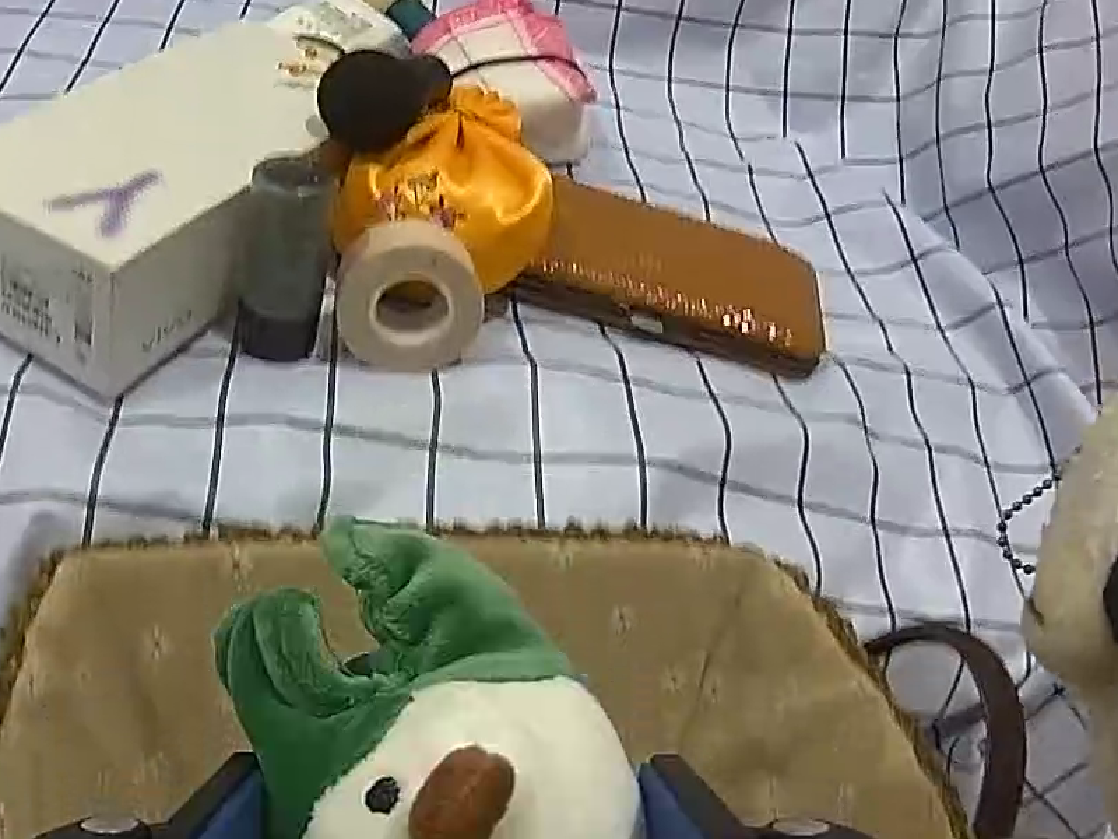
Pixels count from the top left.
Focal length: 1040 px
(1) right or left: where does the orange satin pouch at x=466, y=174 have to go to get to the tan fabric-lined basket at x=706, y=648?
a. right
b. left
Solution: a.
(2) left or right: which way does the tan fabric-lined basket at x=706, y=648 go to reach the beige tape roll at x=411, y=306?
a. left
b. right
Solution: a.
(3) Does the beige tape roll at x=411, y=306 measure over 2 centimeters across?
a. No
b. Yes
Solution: b.
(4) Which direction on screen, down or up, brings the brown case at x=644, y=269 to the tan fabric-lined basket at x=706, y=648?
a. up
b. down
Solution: b.
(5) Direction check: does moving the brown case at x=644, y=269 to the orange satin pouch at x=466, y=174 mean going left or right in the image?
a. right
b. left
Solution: b.
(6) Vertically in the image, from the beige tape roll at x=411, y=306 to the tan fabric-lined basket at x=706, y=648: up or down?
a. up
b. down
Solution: b.
